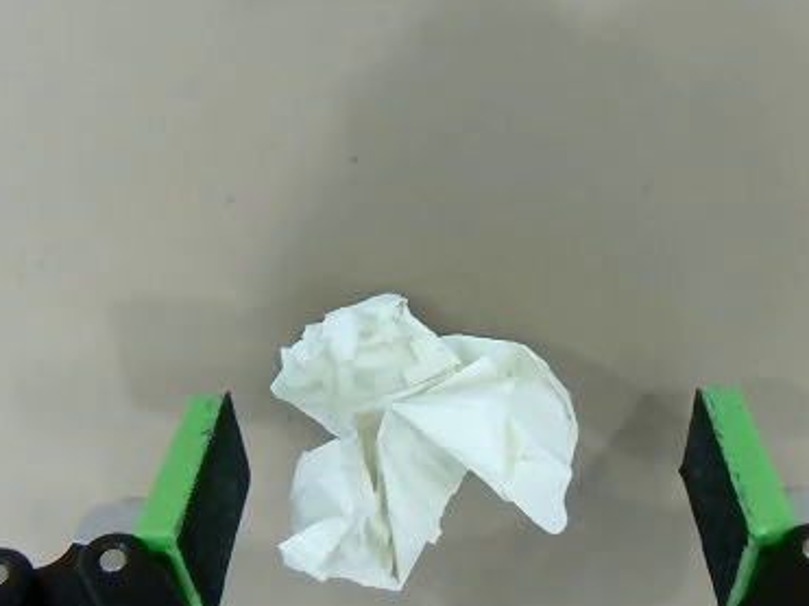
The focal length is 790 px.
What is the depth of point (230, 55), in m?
0.135
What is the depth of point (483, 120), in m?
0.136
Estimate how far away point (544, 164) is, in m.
0.138
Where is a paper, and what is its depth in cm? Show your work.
Position in the image: (424, 408)
Edges: (324, 445), (577, 432)
Size in pixels = √((577 - 324)² + (445 - 432)²) = 253 px
True size ≈ 4.2 cm
Distance from the camera = focal length · true size / size in pixels = 790 · 4.2 / 253 = 13.1 cm
